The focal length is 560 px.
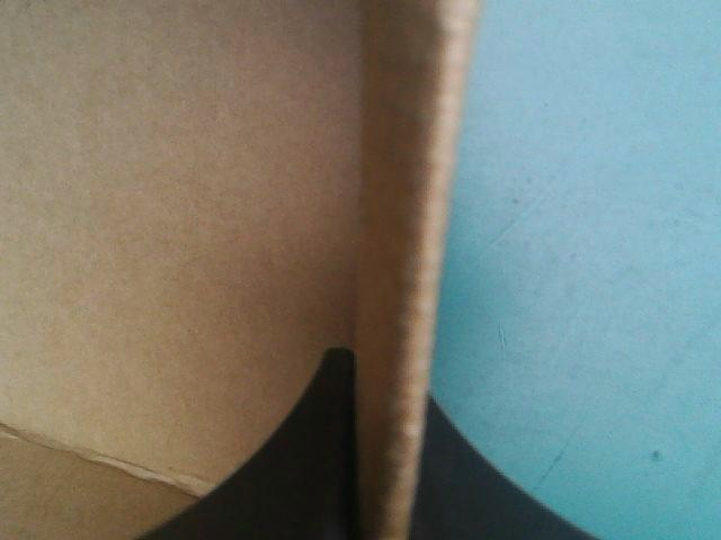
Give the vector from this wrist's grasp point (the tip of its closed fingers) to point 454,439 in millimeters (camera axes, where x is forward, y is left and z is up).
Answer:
(-39, -13, 3)

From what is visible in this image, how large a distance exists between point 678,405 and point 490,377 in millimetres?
73

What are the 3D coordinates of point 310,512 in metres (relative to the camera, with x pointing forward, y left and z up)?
(0.064, 0.006, -0.031)

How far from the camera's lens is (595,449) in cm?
22.7

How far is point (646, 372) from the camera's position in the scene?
0.223 m

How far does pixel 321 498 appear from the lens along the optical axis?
67 millimetres

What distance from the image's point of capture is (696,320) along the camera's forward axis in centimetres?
22.0

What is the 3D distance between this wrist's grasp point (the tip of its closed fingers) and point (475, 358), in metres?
0.118

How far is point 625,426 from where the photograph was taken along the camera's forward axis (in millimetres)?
225

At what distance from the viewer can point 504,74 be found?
224mm

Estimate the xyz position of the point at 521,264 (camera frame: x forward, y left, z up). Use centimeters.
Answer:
(22.6, -6.5, -0.9)

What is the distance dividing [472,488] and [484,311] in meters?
0.162

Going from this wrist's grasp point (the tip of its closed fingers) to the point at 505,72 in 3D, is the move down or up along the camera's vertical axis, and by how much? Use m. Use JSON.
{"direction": "up", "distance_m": 0.101}

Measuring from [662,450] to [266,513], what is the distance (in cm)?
21.4

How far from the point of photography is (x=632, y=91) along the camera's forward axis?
21.8cm

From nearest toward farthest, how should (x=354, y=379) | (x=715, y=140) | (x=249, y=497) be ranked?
(x=249, y=497), (x=354, y=379), (x=715, y=140)

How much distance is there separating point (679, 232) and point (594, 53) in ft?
0.254

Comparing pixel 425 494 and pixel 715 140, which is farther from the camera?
pixel 715 140

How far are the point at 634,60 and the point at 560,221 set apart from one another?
0.068 meters

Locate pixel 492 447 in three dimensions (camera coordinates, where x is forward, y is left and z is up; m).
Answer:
(0.231, -0.055, -0.084)

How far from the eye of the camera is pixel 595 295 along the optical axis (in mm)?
223

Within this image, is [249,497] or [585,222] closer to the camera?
[249,497]

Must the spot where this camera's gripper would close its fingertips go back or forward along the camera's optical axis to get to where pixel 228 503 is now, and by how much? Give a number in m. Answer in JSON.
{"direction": "back", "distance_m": 0.056}

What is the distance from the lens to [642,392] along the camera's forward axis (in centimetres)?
22.3

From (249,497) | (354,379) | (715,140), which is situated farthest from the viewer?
(715,140)

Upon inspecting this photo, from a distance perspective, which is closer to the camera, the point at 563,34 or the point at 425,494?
the point at 425,494

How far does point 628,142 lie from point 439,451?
0.595ft
